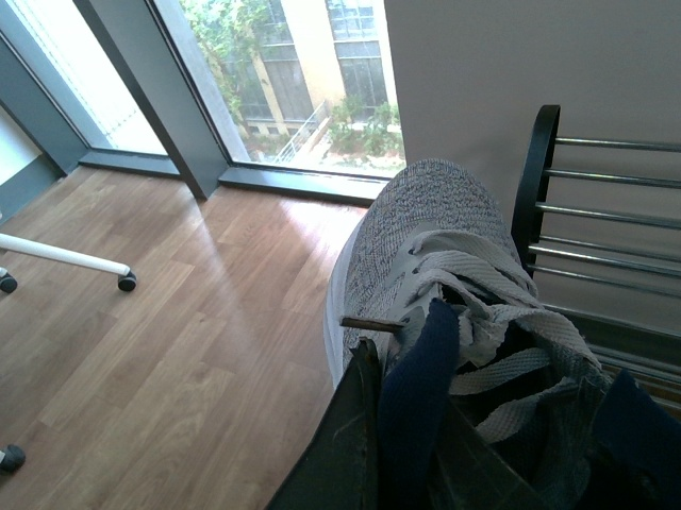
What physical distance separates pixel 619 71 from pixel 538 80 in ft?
0.233

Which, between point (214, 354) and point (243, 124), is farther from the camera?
point (243, 124)

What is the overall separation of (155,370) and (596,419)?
1098mm

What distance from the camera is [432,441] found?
64mm

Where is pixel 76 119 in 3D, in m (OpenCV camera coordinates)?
(-1.151, -0.618, 1.836)

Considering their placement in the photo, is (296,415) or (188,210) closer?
(296,415)

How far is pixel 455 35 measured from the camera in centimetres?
44.2

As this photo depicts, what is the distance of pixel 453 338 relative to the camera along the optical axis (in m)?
0.073

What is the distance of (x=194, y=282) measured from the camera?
3.986ft

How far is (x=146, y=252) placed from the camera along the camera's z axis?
1.374m

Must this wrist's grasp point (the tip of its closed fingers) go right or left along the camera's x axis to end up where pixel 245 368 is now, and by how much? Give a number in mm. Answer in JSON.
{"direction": "left", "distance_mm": 226}

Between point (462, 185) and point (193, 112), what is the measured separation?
1.373 m

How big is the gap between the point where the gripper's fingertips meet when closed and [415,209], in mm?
78

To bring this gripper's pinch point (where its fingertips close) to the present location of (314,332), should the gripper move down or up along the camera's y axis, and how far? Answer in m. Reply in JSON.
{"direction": "down", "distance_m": 0.144}

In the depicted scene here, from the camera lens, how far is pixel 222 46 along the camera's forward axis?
1.151m

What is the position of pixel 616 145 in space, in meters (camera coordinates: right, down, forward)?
(0.260, -0.109, 0.395)

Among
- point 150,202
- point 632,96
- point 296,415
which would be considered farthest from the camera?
point 150,202

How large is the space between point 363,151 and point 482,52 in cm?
75.6

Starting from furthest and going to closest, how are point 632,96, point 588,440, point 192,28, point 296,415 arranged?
point 192,28
point 296,415
point 632,96
point 588,440

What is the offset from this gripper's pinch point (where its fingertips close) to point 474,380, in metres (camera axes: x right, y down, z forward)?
(0.024, 0.008, 0.003)

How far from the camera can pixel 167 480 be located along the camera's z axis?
844mm

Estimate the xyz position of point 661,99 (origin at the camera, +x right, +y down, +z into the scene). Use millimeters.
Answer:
(309, -156, 405)

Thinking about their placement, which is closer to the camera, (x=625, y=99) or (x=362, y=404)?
(x=362, y=404)

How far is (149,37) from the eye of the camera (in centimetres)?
117.6

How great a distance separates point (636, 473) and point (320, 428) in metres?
0.074

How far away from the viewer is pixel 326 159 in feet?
4.236

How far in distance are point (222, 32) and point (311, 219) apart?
554 mm
